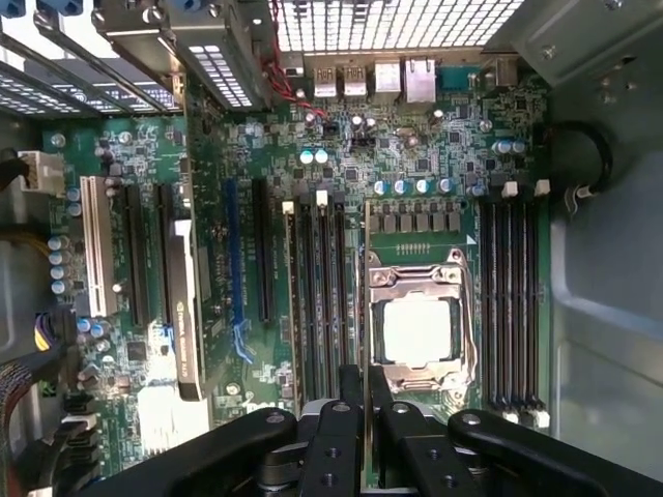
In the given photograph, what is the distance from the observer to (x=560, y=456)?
84mm

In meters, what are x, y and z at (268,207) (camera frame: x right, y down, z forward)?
(-0.040, -0.029, 0.261)

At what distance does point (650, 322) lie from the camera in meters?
0.189

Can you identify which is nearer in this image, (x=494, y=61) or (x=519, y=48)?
(x=519, y=48)

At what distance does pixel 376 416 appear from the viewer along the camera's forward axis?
0.112 m

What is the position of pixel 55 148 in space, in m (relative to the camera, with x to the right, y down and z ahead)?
(-0.174, -0.066, 0.255)

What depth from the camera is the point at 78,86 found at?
0.670 ft

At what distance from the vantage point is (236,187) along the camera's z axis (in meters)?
0.261

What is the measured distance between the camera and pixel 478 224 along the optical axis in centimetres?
26.6

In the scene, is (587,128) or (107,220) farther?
(107,220)

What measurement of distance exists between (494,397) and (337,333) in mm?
114

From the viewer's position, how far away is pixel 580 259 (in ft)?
0.796

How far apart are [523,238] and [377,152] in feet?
0.363

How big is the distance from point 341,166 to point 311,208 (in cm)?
3.5

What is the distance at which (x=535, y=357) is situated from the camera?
27.0 centimetres

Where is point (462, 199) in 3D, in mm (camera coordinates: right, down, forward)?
(86, -35, 264)

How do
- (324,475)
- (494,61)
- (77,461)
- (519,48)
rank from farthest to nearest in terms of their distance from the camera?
(77,461) → (494,61) → (519,48) → (324,475)

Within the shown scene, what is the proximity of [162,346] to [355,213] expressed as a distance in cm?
15.3

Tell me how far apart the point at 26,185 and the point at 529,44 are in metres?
0.282

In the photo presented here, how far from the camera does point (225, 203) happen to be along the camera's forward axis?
0.245 m

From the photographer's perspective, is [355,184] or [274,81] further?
[355,184]

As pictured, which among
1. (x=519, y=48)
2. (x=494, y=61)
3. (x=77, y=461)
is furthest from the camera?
(x=77, y=461)

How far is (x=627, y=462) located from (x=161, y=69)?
299mm
